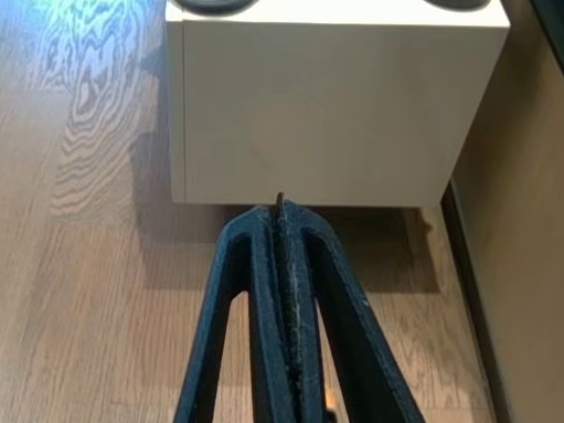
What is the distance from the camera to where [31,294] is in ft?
3.288

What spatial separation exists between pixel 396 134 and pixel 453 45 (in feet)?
0.451

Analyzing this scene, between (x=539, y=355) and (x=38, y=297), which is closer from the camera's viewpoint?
(x=539, y=355)

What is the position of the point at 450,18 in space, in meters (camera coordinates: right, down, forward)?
(0.187, -0.218, 0.836)

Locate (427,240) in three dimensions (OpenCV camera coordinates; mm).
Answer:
(226, 44, 1153)

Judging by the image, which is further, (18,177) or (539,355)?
(18,177)

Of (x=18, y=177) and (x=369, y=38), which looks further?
(x=18, y=177)

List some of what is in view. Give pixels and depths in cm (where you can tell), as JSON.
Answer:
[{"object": "floor", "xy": [4, 355], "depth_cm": 93.4}, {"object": "cloth", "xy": [327, 405]}]

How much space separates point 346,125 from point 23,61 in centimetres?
73.9

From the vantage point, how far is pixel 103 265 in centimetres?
104.8

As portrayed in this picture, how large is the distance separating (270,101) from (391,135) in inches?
6.61

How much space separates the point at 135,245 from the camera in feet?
3.543

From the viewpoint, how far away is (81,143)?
47.82 inches

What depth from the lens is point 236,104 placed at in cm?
87.6

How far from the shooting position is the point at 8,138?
1205 mm

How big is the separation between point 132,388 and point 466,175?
0.573 metres

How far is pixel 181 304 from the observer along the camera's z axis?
1018 millimetres

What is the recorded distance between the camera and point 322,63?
2.771ft
